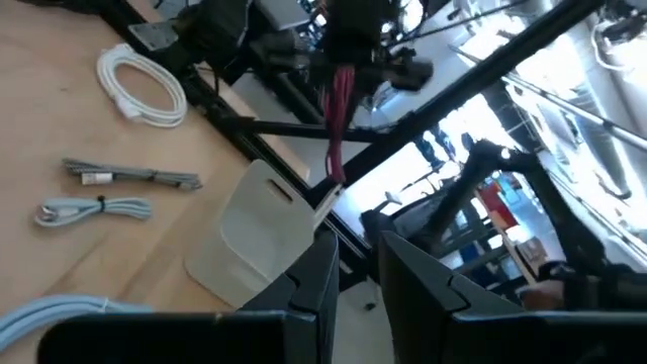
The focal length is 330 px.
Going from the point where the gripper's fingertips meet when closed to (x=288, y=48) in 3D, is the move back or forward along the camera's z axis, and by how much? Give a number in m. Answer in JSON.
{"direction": "forward", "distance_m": 0.224}

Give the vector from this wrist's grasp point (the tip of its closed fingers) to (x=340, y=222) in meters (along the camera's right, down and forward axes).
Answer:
(0.022, 0.068, 0.650)

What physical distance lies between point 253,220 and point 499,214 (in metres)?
3.912

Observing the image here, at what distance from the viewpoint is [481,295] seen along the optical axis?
0.064 metres

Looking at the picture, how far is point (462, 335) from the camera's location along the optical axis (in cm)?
5.3

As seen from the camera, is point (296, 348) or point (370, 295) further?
point (370, 295)

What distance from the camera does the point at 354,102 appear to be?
34.5 centimetres

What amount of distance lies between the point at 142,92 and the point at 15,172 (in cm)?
23.9

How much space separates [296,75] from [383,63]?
62.6 cm

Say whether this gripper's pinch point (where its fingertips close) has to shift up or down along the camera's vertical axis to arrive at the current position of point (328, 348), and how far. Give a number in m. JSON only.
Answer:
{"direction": "down", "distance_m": 0.018}

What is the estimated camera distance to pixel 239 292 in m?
0.390

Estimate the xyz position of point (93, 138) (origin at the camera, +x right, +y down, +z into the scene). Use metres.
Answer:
(-0.279, -0.057, 0.389)

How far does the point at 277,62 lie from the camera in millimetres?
347

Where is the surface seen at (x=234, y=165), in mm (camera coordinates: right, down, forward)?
(-167, -36, 594)

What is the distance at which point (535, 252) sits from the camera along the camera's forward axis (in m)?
3.433

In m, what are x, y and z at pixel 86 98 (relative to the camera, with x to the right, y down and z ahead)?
(-0.306, -0.111, 0.414)

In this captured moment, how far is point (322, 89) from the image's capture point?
34.6 centimetres

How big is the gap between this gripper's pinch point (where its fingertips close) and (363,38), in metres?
0.270

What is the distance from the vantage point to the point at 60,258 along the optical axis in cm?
29.1

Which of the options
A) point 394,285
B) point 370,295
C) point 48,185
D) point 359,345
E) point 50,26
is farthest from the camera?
point 370,295

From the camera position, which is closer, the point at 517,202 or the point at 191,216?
the point at 191,216

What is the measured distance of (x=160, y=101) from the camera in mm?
524

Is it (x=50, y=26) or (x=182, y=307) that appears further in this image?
(x=50, y=26)

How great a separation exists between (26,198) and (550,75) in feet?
16.214

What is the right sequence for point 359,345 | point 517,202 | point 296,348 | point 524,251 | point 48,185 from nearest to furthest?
point 296,348
point 48,185
point 359,345
point 524,251
point 517,202

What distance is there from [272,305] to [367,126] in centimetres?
57.4

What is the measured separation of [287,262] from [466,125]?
4.618 metres
